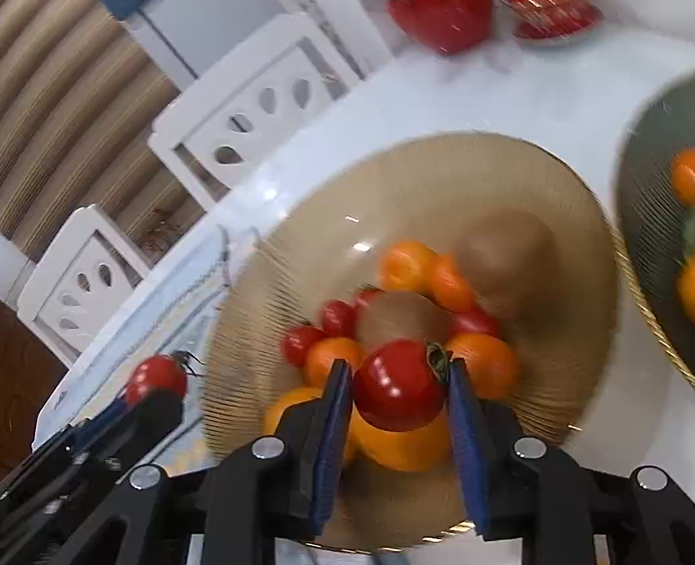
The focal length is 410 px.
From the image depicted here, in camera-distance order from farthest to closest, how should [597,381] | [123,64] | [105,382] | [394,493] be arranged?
[123,64]
[105,382]
[394,493]
[597,381]

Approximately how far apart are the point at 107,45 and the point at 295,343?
70.08 inches

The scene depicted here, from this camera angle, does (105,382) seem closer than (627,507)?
No

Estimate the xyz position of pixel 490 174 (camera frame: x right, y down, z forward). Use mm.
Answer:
(94, -72, 255)

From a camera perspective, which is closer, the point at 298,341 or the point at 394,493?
the point at 394,493

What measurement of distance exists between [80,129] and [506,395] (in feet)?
6.414

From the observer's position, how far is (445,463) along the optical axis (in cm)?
20.0

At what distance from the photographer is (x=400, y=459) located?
0.191 m

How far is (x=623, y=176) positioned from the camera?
0.171 metres

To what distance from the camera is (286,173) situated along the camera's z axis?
56.1 centimetres

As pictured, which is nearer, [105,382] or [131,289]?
[105,382]

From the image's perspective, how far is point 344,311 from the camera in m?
0.292

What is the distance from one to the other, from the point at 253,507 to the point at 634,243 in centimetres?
19.2

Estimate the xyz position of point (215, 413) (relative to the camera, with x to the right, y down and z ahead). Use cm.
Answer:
(-8.9, 8.7, 25.5)

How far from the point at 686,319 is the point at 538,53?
0.392 metres

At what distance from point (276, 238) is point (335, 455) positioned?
255 mm

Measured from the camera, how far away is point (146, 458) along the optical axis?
1.191 feet

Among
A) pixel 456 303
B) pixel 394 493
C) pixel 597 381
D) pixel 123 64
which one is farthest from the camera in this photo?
pixel 123 64

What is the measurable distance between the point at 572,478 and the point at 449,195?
0.800 ft

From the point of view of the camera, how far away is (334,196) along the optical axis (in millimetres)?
322

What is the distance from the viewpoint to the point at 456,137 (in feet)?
0.871

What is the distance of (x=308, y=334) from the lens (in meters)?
0.288

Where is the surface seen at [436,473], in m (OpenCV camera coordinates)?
(0.045, 0.104, 0.201)
